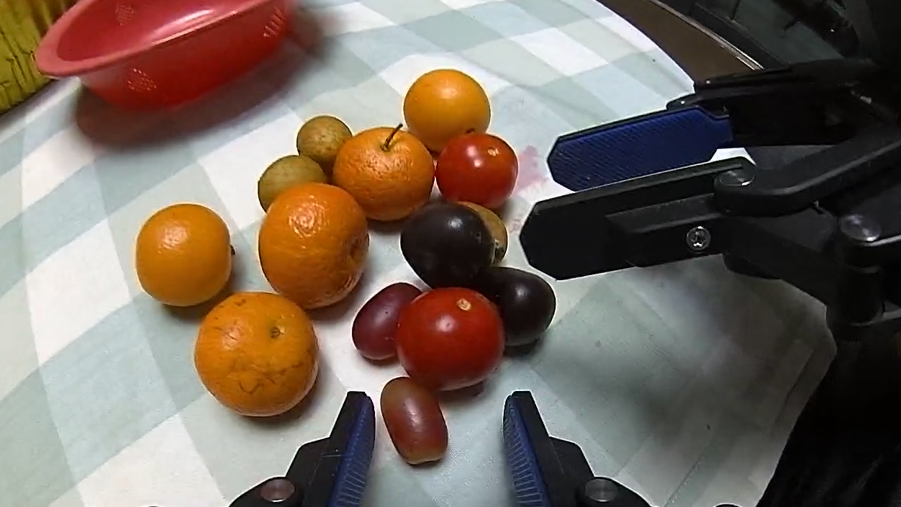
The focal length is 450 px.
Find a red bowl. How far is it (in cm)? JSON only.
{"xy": [189, 34], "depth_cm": 14.7}
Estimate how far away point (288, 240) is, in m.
0.126
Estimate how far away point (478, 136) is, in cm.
15.9
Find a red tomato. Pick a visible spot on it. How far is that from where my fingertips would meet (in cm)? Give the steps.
Where the fingertips would meet: pixel (436, 409), depth: about 13.1 cm
Red tomato: pixel (449, 336), depth: about 11.6 cm
Forward = object depth - fingertip depth = 11.6 - 13.1 = -1.5 cm
Right of the fingertips: about 0.3 cm
Down from the fingertips: about -2.4 cm
Total distance = sqrt(forward^2 + right^2 + down^2) = sqrt((-1.5)^2 + 0.3^2 + (-2.4)^2) = 2.8 cm
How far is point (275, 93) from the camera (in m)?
0.210
